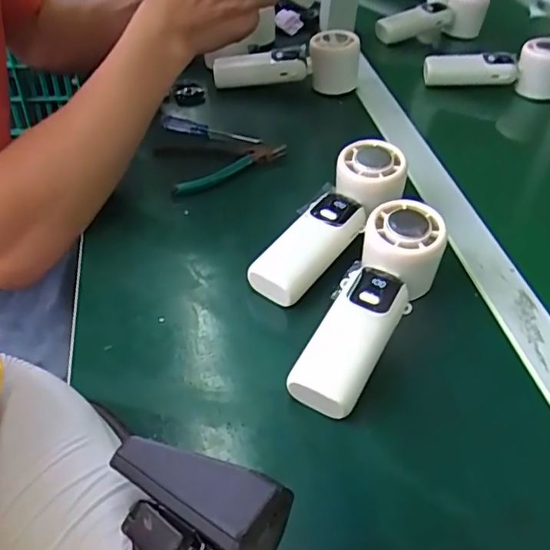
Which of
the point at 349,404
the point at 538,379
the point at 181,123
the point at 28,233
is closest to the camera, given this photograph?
the point at 349,404

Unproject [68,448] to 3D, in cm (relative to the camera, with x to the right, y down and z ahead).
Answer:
(-9.3, 7.8, 25.2)

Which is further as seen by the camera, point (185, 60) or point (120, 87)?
point (185, 60)

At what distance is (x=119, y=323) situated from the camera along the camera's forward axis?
15.55 inches

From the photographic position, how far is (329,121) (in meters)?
0.67

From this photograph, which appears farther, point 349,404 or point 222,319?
point 222,319

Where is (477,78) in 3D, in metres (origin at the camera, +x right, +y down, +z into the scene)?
(0.236, -0.229, 0.655)

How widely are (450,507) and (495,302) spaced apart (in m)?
0.17

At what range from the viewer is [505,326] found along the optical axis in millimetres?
401

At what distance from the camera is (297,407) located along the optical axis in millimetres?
349

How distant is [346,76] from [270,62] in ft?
0.30

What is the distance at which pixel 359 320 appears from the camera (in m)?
0.35

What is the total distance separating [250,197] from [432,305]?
0.19 meters

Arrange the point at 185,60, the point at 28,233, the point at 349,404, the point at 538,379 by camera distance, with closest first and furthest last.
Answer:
the point at 349,404 < the point at 538,379 < the point at 28,233 < the point at 185,60

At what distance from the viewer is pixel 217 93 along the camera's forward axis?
626 millimetres

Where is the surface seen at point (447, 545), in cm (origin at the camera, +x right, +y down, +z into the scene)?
(9.0, 14.1, 29.3)

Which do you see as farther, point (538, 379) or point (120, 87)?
point (120, 87)

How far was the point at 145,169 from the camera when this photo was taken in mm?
500

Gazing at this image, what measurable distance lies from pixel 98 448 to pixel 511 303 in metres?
0.31

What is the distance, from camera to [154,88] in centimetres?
45.0

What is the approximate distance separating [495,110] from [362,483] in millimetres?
565

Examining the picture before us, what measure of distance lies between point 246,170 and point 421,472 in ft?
1.02

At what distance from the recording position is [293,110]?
66.5 cm
